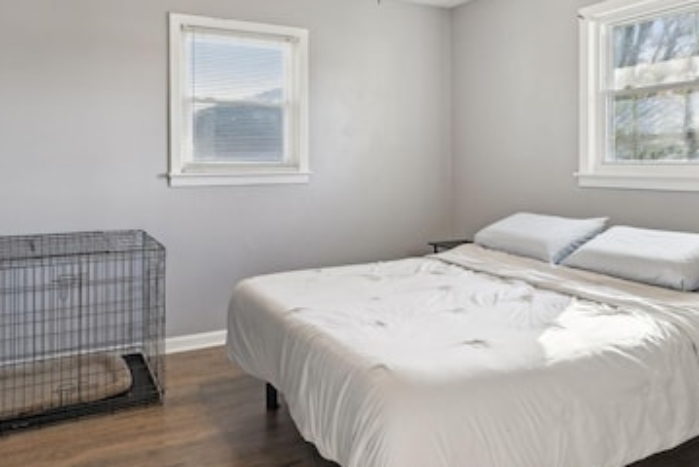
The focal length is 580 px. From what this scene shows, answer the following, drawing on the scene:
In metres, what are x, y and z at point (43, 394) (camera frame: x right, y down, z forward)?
(-1.60, 0.82, 3.18)

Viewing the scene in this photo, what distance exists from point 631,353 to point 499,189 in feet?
8.19

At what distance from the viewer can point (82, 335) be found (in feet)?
12.2

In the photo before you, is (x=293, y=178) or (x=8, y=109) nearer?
(x=8, y=109)

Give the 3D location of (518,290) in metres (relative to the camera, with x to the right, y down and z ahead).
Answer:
(0.81, 0.26, 2.85)

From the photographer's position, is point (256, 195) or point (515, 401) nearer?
point (515, 401)

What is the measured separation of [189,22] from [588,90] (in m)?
2.67

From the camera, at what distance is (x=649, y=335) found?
2220 millimetres

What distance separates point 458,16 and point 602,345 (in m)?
3.43

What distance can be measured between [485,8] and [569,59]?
3.24ft

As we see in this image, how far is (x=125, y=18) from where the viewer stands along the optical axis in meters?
3.62

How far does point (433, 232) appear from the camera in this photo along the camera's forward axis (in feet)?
16.5

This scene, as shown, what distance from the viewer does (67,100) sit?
3.53 m

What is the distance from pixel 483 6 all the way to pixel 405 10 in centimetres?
63

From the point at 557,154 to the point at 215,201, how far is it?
93.8 inches

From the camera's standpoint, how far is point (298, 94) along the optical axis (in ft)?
13.9

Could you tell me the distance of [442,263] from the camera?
3.50m

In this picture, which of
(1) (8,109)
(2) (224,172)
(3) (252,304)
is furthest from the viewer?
(2) (224,172)

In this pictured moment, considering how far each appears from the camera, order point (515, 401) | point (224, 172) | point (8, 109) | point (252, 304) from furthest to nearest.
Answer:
1. point (224, 172)
2. point (8, 109)
3. point (252, 304)
4. point (515, 401)

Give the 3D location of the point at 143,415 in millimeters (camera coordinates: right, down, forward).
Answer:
(-1035, 893, 3065)

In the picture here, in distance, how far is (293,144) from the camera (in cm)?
430

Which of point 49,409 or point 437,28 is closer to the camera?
point 49,409

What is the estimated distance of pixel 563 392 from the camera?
1.95m
